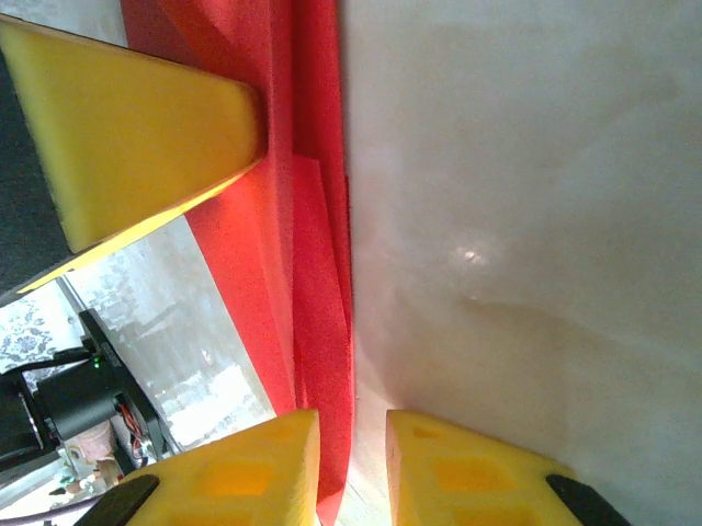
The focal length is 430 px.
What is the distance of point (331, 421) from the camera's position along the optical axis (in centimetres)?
11.1

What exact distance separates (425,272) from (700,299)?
0.125 feet

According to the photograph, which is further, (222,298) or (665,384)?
(222,298)

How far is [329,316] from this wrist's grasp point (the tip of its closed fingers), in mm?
25

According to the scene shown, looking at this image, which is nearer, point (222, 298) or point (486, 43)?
point (486, 43)

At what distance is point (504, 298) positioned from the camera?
64 millimetres

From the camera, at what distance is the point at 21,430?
35.8 centimetres

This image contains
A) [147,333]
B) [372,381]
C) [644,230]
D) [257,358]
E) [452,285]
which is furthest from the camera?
[147,333]

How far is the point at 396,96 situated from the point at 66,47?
1.97 inches

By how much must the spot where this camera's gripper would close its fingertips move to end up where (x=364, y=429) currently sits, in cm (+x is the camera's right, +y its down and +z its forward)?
(0.3, 0.5, 1.5)

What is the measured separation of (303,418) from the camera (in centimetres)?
8.3

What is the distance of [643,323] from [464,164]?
30mm

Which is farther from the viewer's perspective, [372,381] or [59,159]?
[372,381]

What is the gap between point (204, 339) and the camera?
183mm

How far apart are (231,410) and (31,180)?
5.77 inches

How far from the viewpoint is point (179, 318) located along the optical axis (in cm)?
20.4

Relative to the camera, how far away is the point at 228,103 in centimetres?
8.0

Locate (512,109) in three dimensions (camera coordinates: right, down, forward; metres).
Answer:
(0.020, -0.020, 0.054)

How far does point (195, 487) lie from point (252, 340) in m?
0.072

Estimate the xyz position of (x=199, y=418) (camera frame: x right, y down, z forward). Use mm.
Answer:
(-87, 86, 245)

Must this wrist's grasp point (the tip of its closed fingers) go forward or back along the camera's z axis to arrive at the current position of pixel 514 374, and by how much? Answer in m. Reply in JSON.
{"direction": "back", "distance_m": 0.026}

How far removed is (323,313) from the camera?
0.320 feet

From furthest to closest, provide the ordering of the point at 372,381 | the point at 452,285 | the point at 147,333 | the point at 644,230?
the point at 147,333 → the point at 372,381 → the point at 452,285 → the point at 644,230

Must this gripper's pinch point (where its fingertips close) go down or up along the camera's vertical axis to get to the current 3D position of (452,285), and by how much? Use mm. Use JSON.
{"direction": "up", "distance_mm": 32}

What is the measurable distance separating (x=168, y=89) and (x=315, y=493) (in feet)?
0.266

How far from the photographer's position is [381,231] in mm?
79

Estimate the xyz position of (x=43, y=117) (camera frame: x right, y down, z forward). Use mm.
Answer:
(-46, -22, 64)
